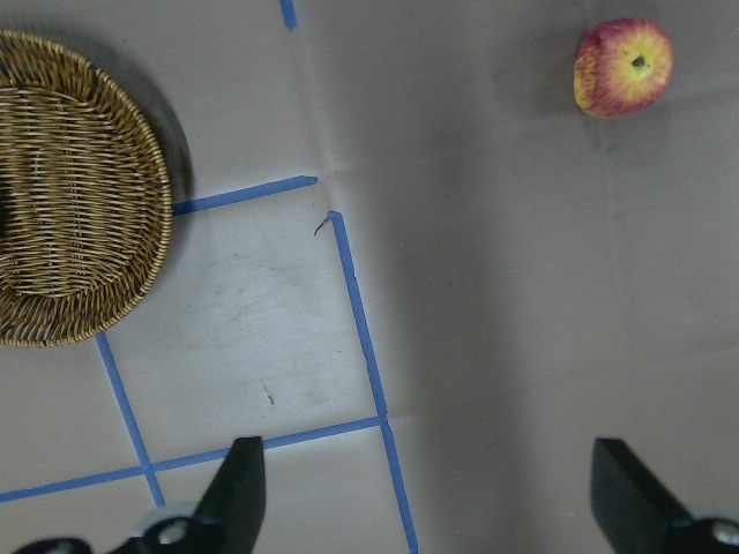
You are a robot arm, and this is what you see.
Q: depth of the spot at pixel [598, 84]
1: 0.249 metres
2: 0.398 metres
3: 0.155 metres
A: 2
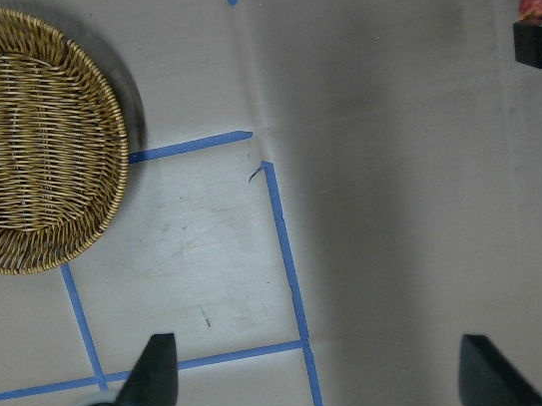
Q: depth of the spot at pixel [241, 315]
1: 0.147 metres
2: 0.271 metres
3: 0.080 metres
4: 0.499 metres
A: 4
